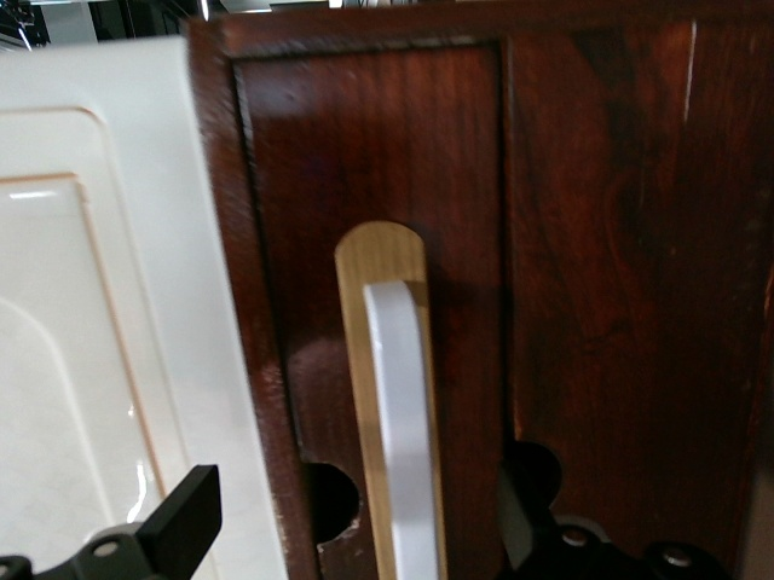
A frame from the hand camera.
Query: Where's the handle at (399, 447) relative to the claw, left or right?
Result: Right
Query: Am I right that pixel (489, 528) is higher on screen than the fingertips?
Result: No
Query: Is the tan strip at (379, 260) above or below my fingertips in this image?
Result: Above
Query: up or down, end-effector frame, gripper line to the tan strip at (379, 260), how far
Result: Up by 0.065 m
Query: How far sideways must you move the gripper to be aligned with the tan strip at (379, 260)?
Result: Right by 0.008 m
